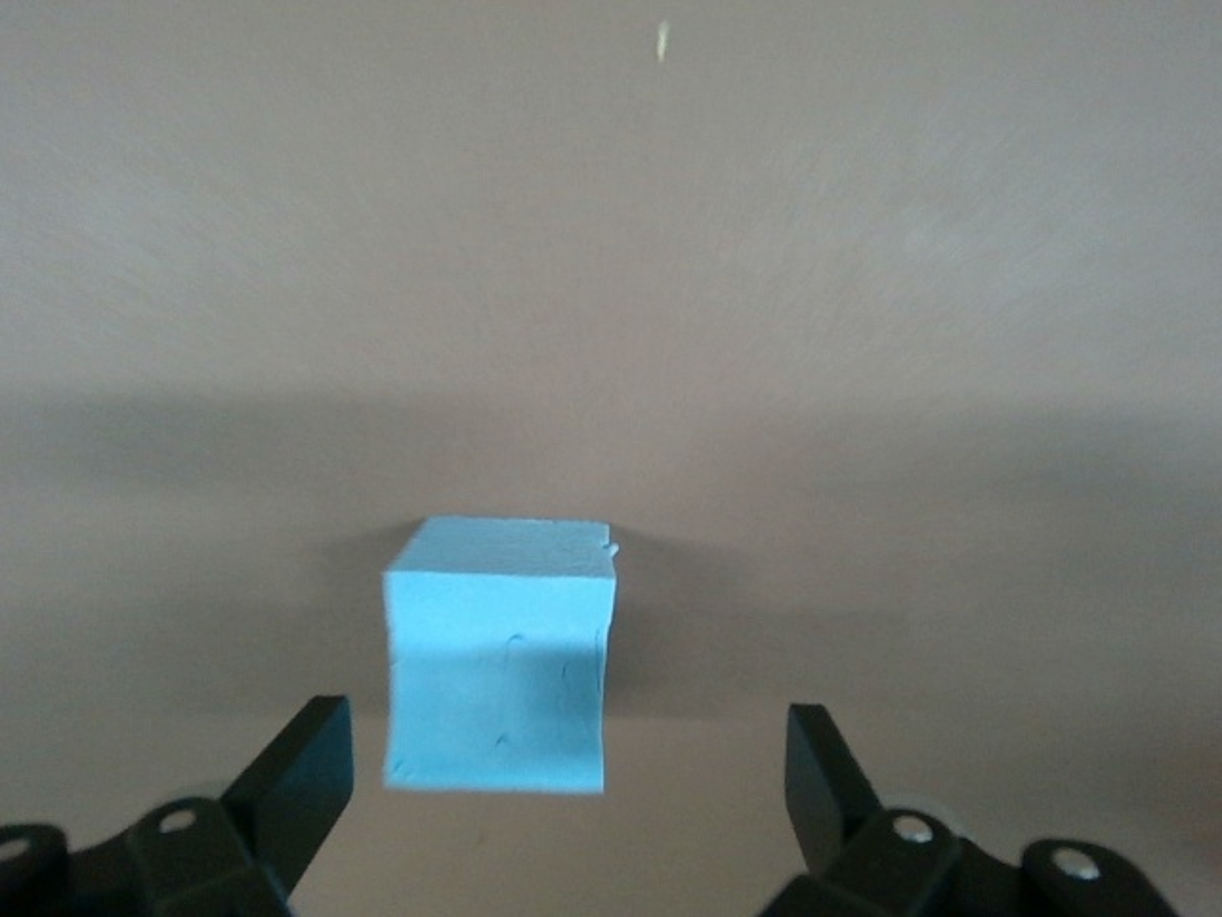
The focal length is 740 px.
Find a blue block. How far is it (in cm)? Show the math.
Position in the image: (501, 656)
Opposite edges: (388, 652), (606, 657)
Size in the image = √((606 − 388)² + (657 − 652)²) = 218 px
True size ≈ 5.7 cm
Distance from the camera = focal length × true size ÷ size in the image = 740 × 5.7 ÷ 218 = 19.3 cm
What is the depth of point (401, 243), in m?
0.231
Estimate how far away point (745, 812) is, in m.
0.267
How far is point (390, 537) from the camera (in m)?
0.246
